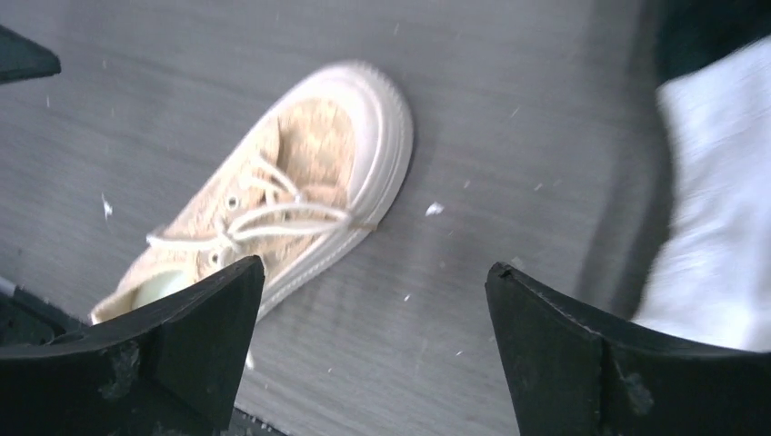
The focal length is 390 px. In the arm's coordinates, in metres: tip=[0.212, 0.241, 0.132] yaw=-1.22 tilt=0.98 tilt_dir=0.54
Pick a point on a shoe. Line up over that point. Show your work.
Shoe: at (295, 197)
Where the gripper would land: (422, 263)
Gap right in the picture ≈ -0.067 m
Gap up in the picture ≈ 0.039 m
Picture right, in the arm's axes = (cos(yaw), sin(yaw)) = (cos(-1.22), sin(-1.22)) = (0.344, -0.939)
Picture up, in the arm's axes = (-sin(yaw), cos(yaw)) = (0.939, 0.344)
Move = gap right · picture right + gap up · picture up = -0.067 · (0.344, -0.939) + 0.039 · (0.939, 0.344) = (0.014, 0.076) m
Goal = tip + move = (0.212, 0.241) + (0.014, 0.076) = (0.226, 0.317) m
Length of the move = √(0.014² + 0.076²) = 0.077 m
Lined up already (within 0.02 m)? 0.077 ≥ 0.02, so no
